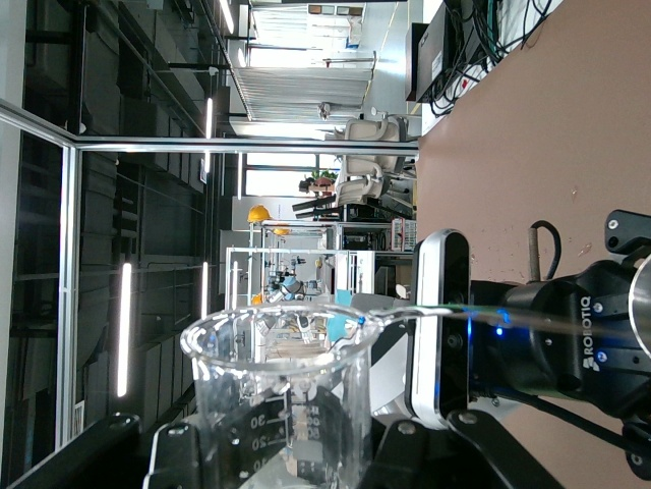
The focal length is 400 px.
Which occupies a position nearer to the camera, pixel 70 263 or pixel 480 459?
pixel 480 459

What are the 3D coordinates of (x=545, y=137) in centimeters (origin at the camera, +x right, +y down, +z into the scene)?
(34.9, -17.5, 62.5)

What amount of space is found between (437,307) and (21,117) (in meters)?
1.246

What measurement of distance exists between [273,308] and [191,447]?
0.054 m

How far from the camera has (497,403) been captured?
0.339 m

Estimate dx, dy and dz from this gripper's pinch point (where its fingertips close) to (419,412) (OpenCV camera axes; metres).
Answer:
(0.071, 0.049, 0.093)

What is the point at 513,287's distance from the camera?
0.924ft

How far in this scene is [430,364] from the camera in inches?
9.76

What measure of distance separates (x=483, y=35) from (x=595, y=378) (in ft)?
2.570

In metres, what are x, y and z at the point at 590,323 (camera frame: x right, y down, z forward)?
(0.151, 0.044, 0.223)

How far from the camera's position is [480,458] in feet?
0.297

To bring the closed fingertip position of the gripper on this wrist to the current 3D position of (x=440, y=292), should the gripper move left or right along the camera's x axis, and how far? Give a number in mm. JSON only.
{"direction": "right", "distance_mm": 81}

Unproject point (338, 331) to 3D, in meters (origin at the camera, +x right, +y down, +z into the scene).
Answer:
(0.004, 0.030, 0.137)

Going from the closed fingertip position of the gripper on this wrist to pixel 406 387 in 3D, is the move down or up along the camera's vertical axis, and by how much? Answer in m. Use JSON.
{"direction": "down", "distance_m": 0.038}

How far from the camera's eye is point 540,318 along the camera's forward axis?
237 mm

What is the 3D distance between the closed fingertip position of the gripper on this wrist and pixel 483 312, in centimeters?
14.5

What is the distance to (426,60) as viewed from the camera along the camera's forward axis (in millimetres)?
1117

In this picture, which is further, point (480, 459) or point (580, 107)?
point (580, 107)

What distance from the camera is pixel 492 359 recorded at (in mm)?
261

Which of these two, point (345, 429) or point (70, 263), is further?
point (70, 263)

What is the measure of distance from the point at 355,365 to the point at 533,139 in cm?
68.1

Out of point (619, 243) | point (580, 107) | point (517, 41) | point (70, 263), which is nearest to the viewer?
point (619, 243)

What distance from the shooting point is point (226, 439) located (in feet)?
0.328

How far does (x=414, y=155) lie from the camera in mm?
1355

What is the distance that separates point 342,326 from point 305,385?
0.039 m

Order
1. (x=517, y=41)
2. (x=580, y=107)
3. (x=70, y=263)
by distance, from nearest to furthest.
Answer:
1. (x=580, y=107)
2. (x=517, y=41)
3. (x=70, y=263)

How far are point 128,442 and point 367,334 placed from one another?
6.9 centimetres
